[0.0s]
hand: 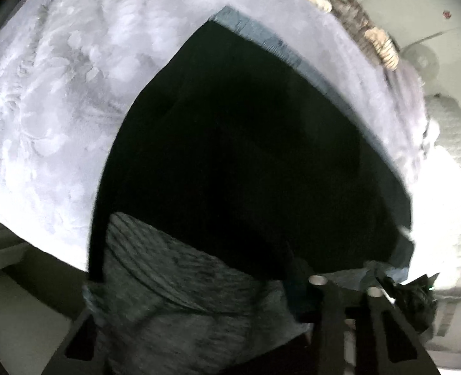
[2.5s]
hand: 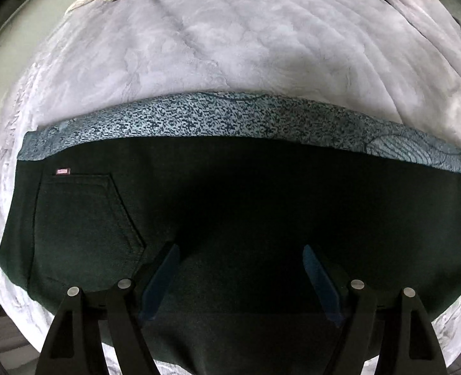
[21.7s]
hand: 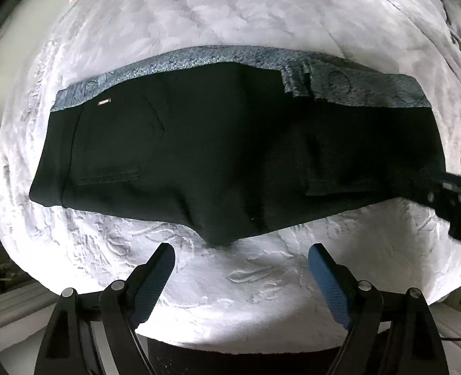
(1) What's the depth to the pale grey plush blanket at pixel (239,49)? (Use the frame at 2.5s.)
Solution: Approximately 0.152 m
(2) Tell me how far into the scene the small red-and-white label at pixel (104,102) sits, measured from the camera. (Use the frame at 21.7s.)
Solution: Approximately 0.204 m
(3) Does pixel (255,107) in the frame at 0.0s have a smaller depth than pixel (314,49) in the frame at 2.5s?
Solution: No
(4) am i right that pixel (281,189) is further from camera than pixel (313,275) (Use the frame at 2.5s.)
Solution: Yes
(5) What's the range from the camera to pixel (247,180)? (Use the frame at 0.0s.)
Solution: Approximately 0.197 m
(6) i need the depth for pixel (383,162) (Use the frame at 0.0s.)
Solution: Approximately 0.372 m
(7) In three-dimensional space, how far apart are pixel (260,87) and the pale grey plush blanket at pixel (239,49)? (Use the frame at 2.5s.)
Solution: Approximately 0.053 m
